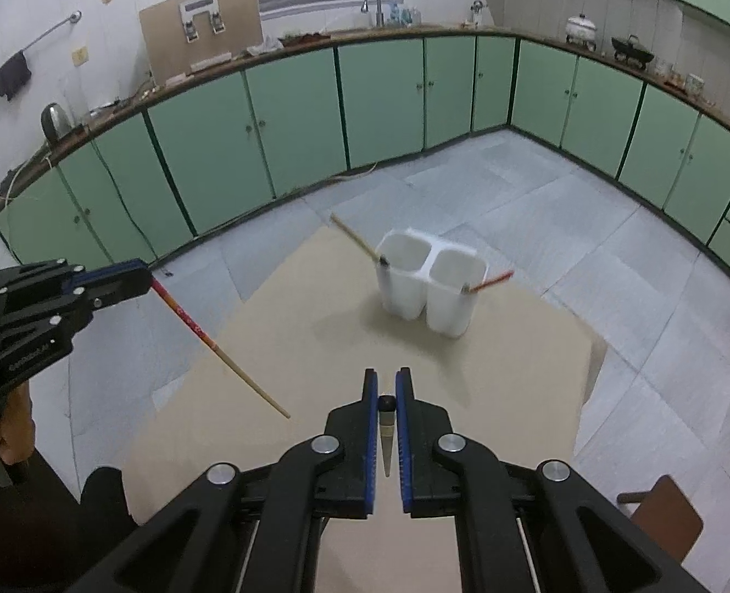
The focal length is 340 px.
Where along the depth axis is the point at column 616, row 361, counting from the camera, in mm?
951 mm.

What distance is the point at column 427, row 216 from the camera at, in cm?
153.2 cm.

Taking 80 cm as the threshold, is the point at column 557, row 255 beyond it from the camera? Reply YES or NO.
YES.

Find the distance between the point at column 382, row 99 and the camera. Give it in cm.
153.4 cm.

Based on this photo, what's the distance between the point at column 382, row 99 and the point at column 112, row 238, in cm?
149.2 cm.

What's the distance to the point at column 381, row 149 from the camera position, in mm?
1755 mm.

